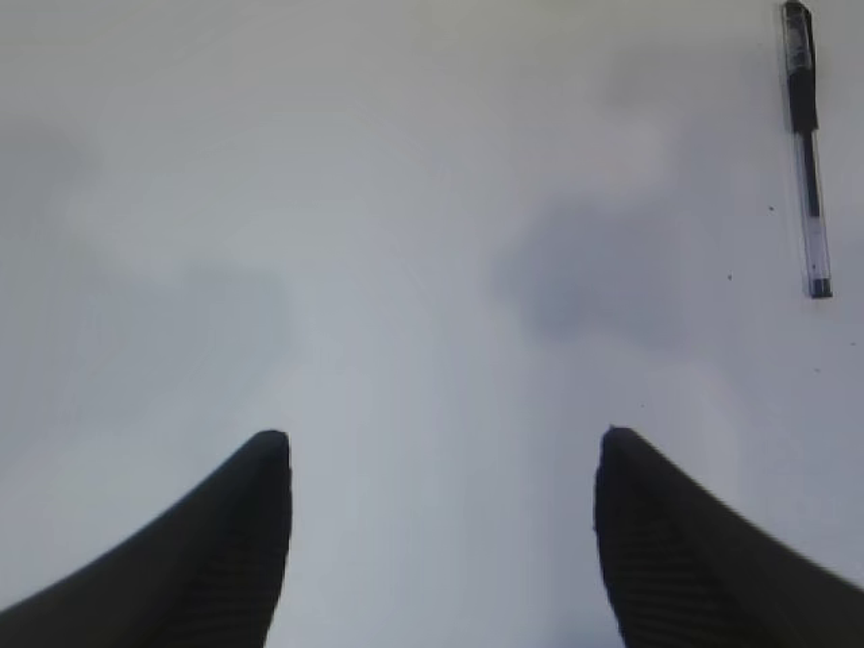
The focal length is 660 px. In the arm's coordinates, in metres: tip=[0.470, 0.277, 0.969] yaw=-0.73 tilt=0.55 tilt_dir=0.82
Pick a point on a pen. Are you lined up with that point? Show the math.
Pen: at (805, 104)
Spot straight below the gripper: (434, 445)
Error right in the picture ≈ 0.181 m
Error up in the picture ≈ 0.167 m
Picture right, in the arm's axes = (cos(yaw), sin(yaw)) = (cos(-0.73), sin(-0.73)) = (0.745, -0.667)
Picture up, in the arm's axes = (-sin(yaw), cos(yaw)) = (0.667, 0.745)
Move = error right × picture right + error up × picture up = 0.181 × (0.745, -0.667) + 0.167 × (0.667, 0.745) = (0.246, 0.004) m
New position = tip + move = (0.470, 0.277) + (0.246, 0.004) = (0.716, 0.281) m
Length of the move = √(0.246² + 0.004²) = 0.246 m
Lined up (within 0.02 m)? 0.246 ≥ 0.02, so no
